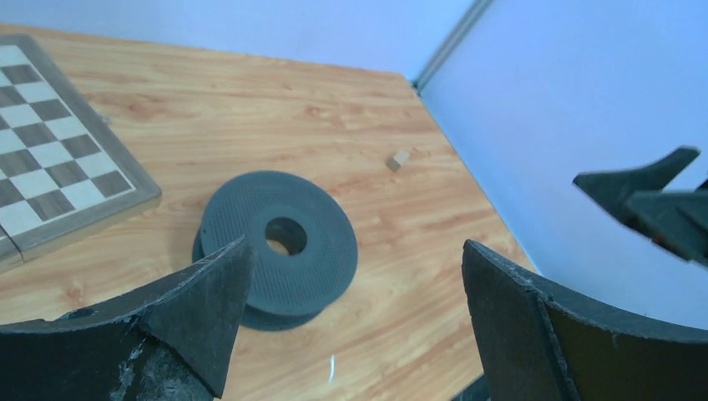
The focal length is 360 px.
the spot at column 121, row 221 camera distance:
420mm
measured depth of the spot at column 635, row 154:
692mm
estimated depth of the spot at column 315, row 167:
631mm
